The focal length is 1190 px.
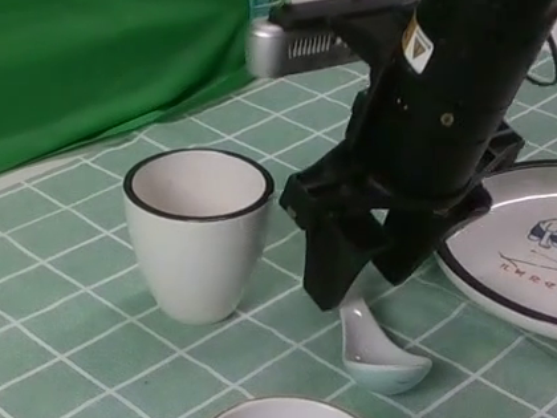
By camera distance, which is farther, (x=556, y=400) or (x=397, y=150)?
(x=556, y=400)

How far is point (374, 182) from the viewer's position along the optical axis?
0.567m

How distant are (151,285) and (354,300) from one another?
11.1cm

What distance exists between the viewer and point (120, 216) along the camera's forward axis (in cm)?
72.8

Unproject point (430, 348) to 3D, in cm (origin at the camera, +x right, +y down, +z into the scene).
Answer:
(8.0, 7.3, 62.8)

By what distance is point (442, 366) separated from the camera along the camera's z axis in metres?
0.614

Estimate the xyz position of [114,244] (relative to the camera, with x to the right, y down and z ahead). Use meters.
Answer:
(-0.096, 0.021, 0.701)

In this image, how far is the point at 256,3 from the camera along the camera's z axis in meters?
0.900

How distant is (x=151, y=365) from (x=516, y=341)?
0.193 m

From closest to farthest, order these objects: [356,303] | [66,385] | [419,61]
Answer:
[419,61] → [66,385] → [356,303]

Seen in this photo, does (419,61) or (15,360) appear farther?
(15,360)

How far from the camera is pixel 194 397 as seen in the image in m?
0.584

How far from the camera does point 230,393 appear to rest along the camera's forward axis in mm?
587

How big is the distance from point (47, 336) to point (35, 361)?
0.021m

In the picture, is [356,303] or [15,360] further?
[356,303]

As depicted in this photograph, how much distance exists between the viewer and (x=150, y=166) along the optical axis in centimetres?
63.0

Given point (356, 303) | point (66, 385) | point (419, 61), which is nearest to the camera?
point (419, 61)

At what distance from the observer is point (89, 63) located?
0.801 metres

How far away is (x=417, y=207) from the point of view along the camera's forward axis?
1.868ft

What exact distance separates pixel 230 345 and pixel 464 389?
0.123 meters

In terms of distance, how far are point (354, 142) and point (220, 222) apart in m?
0.075

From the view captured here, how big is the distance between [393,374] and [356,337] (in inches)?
1.38

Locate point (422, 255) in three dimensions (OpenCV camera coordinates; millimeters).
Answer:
(71, 23, 596)
